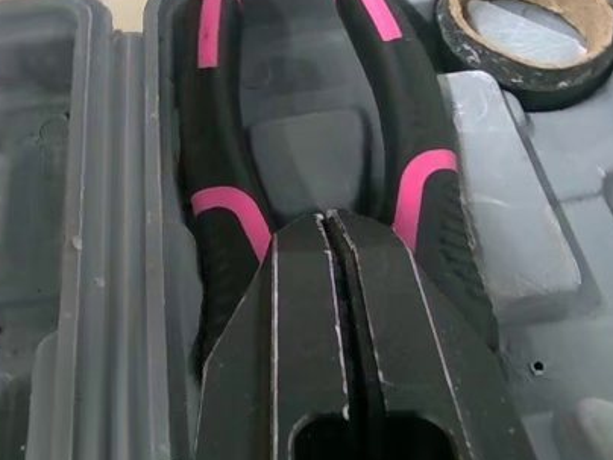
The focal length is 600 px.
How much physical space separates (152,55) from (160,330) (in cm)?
6.4

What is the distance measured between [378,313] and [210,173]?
5.9cm

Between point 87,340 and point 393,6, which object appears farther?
point 393,6

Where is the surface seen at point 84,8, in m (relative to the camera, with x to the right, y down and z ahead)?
(-0.052, -0.052, 0.133)

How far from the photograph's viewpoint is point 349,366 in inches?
2.41

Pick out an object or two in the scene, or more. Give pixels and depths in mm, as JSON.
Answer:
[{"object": "tape roll", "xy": [527, 85], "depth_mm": 128}, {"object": "pliers", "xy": [399, 100], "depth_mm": 119}]

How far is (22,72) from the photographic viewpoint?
0.138m

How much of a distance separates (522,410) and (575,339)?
0.053ft

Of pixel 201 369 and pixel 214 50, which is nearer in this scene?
pixel 201 369

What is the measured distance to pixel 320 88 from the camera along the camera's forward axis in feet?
0.450

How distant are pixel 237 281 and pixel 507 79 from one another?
74mm

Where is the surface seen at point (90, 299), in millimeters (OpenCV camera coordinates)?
(-39, 13, 106)

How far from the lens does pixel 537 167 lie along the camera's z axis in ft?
0.399

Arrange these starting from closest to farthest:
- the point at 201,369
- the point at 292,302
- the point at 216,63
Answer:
the point at 292,302
the point at 201,369
the point at 216,63

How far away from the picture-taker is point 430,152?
0.111 m

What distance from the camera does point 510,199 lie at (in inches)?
4.60

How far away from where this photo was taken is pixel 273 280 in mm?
73

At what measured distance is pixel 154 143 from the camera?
119mm
